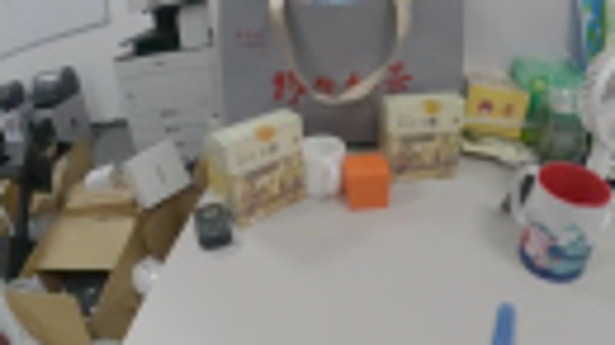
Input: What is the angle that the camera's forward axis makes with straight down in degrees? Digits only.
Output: 60
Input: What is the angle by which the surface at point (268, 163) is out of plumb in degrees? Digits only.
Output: 2
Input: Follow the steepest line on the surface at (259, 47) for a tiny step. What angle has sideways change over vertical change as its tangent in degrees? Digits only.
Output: 1
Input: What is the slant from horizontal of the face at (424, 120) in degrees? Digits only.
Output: 87
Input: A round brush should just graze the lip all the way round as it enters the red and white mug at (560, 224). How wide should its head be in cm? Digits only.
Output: 8
